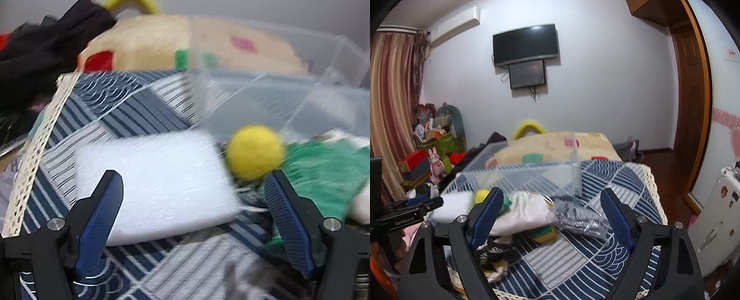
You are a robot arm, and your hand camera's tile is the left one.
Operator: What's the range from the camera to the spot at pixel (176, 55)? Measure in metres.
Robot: 0.543 meters.
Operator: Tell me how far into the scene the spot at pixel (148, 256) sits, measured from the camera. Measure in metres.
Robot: Roughly 0.170 meters.
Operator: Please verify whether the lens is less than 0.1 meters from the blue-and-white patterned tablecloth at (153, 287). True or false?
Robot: False
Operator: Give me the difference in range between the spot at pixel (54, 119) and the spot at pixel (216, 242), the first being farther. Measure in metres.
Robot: 0.058 meters farther.
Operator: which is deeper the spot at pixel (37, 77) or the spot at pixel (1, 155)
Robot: The more distant is the spot at pixel (37, 77).
